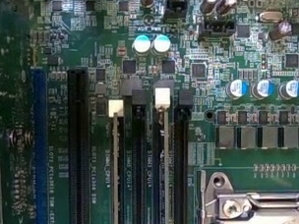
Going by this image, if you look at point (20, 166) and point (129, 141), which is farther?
point (129, 141)

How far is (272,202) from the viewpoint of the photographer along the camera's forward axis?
18.6 cm

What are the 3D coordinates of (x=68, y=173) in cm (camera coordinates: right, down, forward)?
(-3.9, 3.0, 18.4)

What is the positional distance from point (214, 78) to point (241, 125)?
26 mm

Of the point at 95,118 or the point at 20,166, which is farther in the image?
the point at 95,118

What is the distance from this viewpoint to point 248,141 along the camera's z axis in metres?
0.186

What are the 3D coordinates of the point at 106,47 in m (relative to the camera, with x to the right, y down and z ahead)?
(-0.021, -0.030, 0.190)

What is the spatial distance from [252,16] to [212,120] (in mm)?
54

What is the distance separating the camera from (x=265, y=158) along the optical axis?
0.190 m

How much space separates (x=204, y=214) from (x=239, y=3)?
0.104 metres

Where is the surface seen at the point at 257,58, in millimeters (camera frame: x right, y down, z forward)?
(52, -26, 194)

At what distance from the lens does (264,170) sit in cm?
19.0

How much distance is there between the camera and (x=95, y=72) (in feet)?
0.620

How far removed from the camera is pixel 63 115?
0.186 m

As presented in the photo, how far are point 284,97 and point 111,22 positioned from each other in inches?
3.60

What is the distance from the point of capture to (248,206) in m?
0.185

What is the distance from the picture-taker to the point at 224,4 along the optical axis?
185 mm

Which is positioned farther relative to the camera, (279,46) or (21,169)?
(279,46)

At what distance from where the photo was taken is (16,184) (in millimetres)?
145

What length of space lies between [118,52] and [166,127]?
44 millimetres
